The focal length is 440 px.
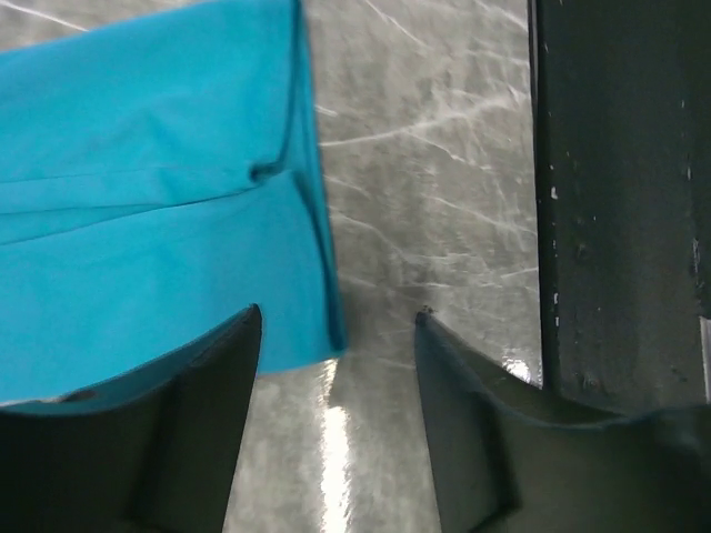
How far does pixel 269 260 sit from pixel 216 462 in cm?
13.7

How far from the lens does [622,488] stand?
0.127 ft

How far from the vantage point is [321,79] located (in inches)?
9.63

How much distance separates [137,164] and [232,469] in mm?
200

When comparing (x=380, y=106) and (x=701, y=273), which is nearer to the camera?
(x=701, y=273)

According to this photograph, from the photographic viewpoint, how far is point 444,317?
0.217 metres

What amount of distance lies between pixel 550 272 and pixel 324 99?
0.497ft

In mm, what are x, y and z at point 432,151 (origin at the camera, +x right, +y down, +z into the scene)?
(42, -62, 229)

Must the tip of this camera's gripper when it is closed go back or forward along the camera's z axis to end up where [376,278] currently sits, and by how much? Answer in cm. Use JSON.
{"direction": "forward", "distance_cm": 7.6}

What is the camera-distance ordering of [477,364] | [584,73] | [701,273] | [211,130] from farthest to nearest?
[211,130]
[584,73]
[701,273]
[477,364]

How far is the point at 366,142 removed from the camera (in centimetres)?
23.6

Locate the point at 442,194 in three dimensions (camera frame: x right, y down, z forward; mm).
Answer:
(46, -39, 225)

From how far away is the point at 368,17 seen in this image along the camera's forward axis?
24.5 centimetres

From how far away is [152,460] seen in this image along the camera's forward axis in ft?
0.235

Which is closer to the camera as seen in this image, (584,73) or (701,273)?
(701,273)

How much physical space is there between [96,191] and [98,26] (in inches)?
4.50

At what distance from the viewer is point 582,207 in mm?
210

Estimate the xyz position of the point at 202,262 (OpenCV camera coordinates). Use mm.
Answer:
(-83, -4, 237)

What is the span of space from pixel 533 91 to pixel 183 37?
20.3 centimetres

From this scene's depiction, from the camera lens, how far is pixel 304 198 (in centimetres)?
23.2

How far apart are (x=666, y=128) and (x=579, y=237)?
67 mm

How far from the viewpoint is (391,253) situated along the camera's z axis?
0.741 ft

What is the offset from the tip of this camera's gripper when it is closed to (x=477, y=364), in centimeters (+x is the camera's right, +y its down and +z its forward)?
(3.4, 0.4, -5.2)

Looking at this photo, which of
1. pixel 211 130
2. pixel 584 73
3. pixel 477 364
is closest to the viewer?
pixel 477 364

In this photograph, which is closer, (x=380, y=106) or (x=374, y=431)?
(x=374, y=431)

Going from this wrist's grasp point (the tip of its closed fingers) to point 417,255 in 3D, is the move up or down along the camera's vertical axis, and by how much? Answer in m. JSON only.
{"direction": "up", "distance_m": 0.025}

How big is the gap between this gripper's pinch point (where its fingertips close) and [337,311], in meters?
0.076
